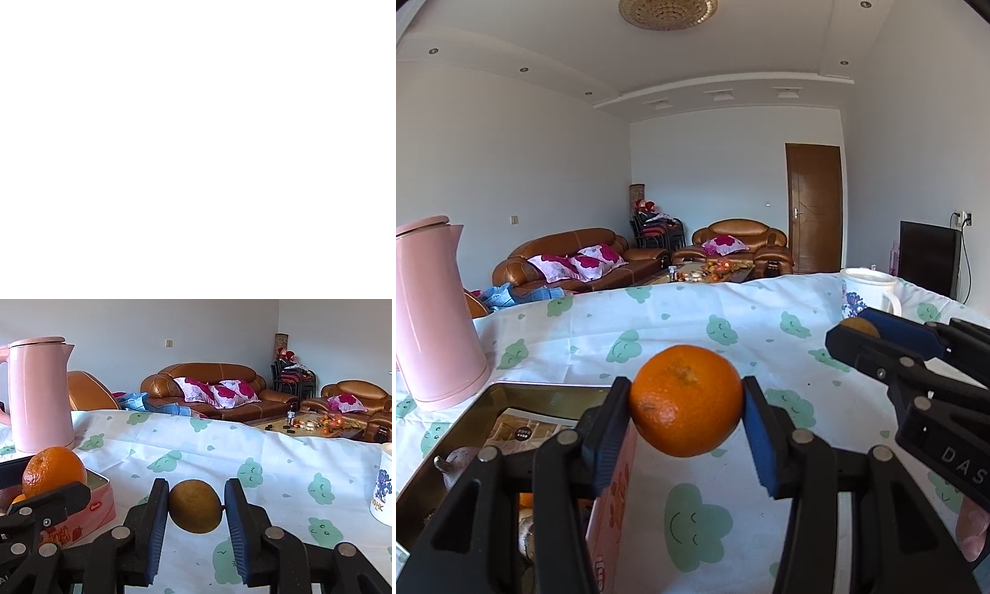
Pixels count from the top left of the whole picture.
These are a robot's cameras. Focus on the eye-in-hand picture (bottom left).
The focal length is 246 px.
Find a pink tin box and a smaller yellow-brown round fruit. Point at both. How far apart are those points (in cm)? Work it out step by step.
Pink tin box: pixel (96, 507), depth ≈ 24.0 cm
Smaller yellow-brown round fruit: pixel (196, 506), depth ≈ 10.8 cm
Difference in the image plane ≈ 12.0 cm
Depth difference = 24.0 - 10.8 = 13.2 cm
Distance = √(difference in the image plane² + depth difference²) = √(12.0² + 13.2²) = 17.8 cm
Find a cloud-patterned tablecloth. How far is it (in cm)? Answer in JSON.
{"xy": [272, 467], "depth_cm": 38.8}
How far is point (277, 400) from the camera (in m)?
3.354
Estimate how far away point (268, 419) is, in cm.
280.7
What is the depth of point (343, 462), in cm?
35.3
